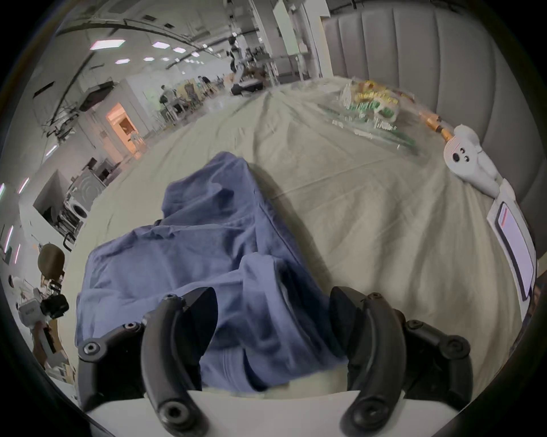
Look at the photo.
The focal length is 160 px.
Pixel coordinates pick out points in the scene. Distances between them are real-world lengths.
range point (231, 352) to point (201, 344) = 6cm
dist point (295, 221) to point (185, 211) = 16cm
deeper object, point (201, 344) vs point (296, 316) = point (296, 316)
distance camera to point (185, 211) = 22cm
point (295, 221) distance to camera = 17cm
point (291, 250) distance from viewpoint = 14cm
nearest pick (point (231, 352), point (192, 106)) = point (231, 352)
